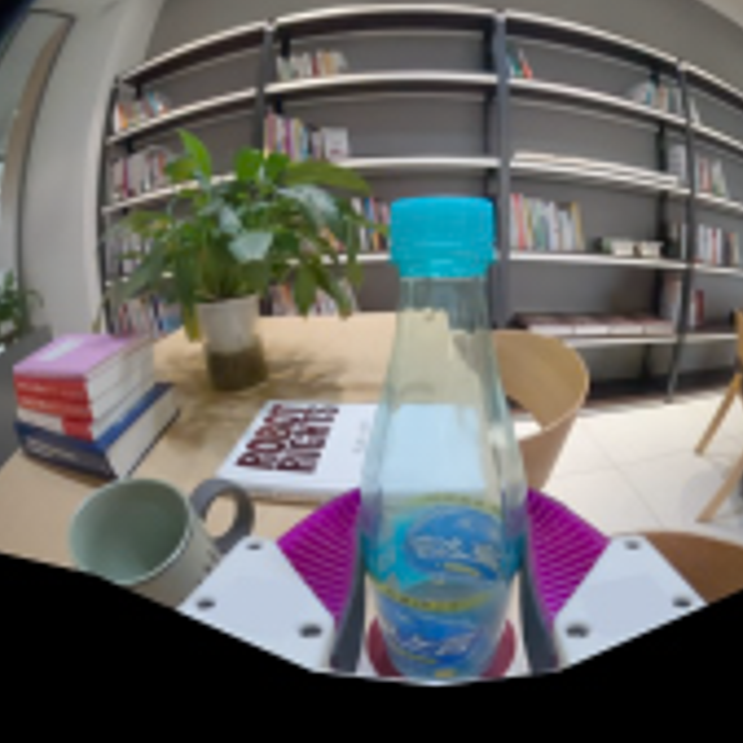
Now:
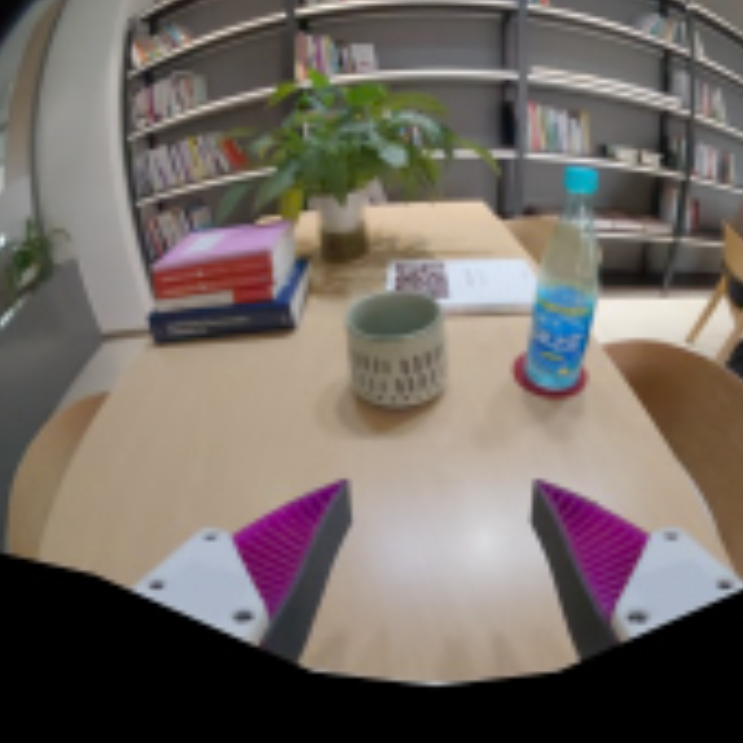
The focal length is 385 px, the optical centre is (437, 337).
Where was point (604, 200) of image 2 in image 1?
[600, 302]
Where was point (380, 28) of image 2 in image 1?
[355, 111]
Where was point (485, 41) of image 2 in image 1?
[467, 126]
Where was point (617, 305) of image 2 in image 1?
[617, 420]
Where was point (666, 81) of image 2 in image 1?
[662, 159]
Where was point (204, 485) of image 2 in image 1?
out of view
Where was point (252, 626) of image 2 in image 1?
out of view
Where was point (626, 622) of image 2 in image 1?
on the gripper
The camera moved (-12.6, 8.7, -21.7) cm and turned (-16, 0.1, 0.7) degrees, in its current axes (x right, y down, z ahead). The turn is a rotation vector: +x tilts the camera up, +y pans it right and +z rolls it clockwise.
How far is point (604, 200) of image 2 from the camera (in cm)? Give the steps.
In image 1: (600, 302)
Lens distortion: too large to triangulate
Estimated depth ≈ 214.4 cm
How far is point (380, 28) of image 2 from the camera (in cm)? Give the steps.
In image 1: (355, 111)
Lens distortion: too large to triangulate
Estimated depth ≈ 149.9 cm
